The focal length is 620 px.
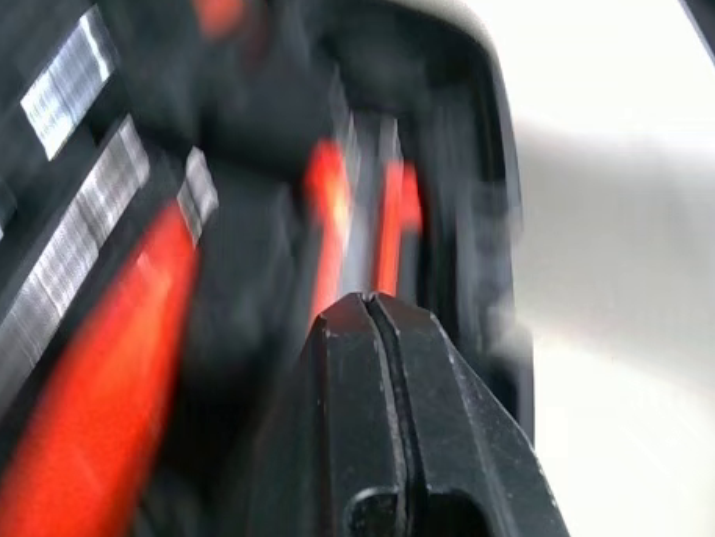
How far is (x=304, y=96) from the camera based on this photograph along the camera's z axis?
0.165 metres

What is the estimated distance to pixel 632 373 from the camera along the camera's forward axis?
178 millimetres

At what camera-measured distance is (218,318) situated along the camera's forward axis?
0.121 meters

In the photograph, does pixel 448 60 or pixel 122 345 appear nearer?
pixel 122 345

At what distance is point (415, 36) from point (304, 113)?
53 mm

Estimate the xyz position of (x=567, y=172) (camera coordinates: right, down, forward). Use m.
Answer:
(0.075, -0.034, 0.226)

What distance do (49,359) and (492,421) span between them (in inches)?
3.19

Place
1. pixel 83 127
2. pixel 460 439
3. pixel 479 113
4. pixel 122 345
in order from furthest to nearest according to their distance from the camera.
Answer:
pixel 479 113 > pixel 83 127 > pixel 122 345 > pixel 460 439

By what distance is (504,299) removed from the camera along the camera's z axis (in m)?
0.140

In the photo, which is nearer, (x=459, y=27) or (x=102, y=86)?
(x=102, y=86)

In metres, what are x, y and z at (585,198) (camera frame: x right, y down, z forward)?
(0.079, -0.025, 0.220)

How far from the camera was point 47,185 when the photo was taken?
127 millimetres

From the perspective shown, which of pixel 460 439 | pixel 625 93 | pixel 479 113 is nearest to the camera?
pixel 460 439

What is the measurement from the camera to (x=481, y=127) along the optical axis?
0.585 ft

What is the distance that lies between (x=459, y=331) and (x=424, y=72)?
93mm

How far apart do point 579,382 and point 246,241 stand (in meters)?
0.100

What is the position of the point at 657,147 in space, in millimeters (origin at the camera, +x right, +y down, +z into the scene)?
(119, -48, 251)

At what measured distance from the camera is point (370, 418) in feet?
0.210

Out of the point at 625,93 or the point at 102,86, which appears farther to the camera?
the point at 625,93

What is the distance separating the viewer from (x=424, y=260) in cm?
15.3

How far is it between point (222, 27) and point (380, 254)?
84 mm

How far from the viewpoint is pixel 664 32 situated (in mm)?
316

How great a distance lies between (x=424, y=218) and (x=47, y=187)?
0.090 metres
